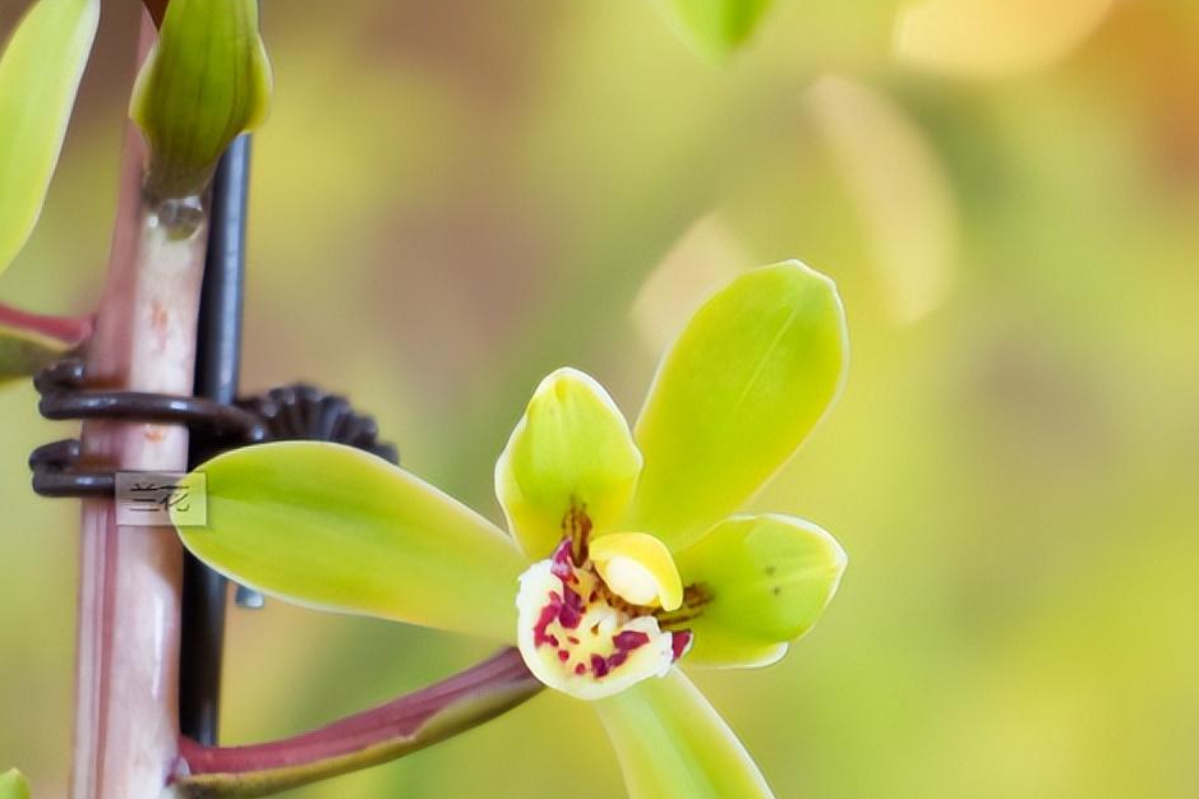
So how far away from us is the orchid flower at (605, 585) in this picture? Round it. about 16 centimeters
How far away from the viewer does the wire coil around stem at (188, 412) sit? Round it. about 16 centimeters
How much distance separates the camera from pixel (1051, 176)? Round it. about 18 centimeters
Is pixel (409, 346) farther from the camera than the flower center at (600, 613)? yes
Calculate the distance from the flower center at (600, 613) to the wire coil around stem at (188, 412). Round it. about 5 centimeters
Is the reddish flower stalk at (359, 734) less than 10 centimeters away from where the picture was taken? no
